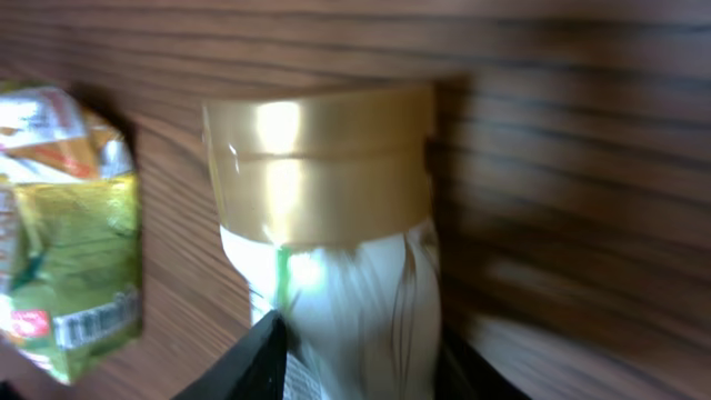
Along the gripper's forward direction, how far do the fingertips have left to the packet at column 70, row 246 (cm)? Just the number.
5.9
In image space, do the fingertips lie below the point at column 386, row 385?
no
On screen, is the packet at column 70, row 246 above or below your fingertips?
above
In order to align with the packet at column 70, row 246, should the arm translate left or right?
left
